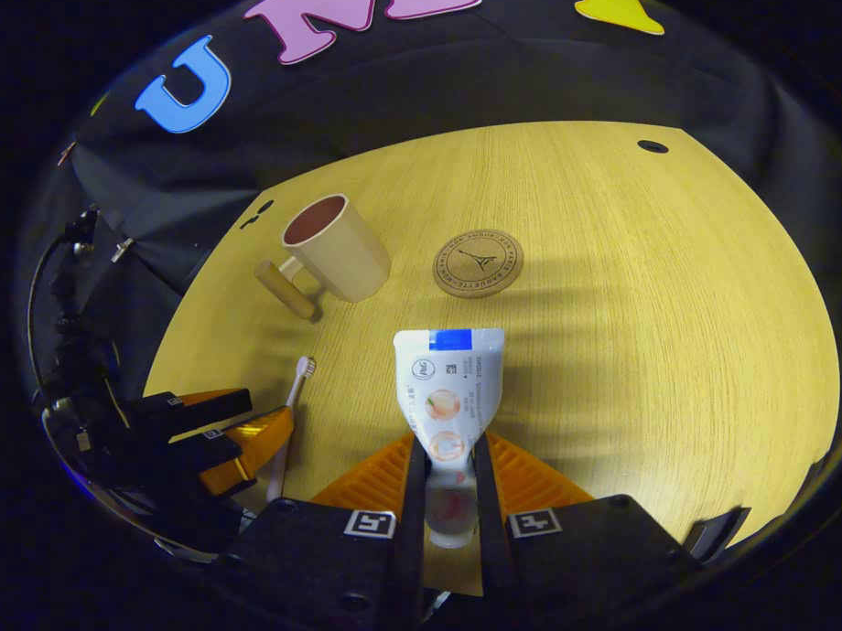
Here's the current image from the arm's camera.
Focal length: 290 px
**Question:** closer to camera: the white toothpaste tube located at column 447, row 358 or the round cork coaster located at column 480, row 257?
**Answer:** The white toothpaste tube.

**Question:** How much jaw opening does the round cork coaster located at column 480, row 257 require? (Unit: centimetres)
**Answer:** I'd say 8.8 centimetres.

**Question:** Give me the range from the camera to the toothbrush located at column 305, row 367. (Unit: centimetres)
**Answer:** That's 25.9 centimetres.

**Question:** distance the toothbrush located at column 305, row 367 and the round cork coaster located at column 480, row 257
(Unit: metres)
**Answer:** ~0.212 metres

